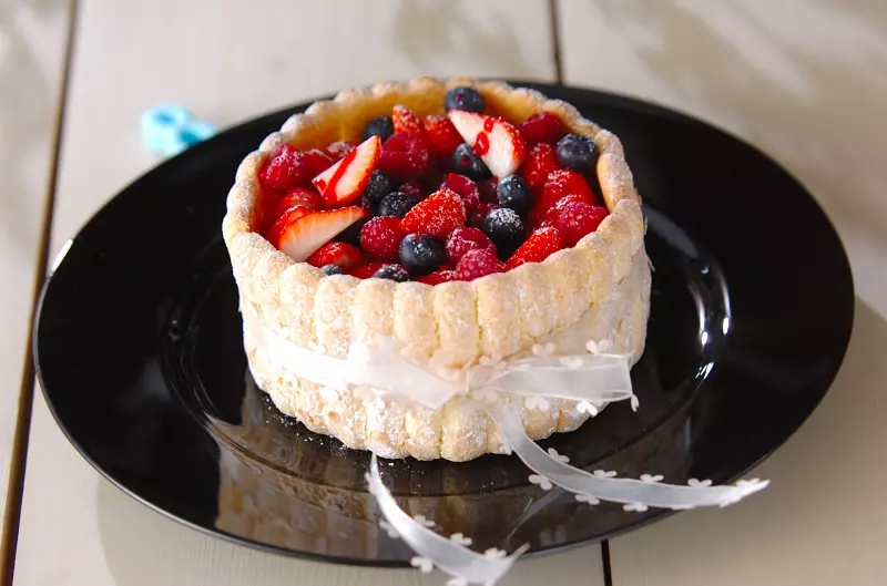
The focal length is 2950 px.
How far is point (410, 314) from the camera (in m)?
1.066
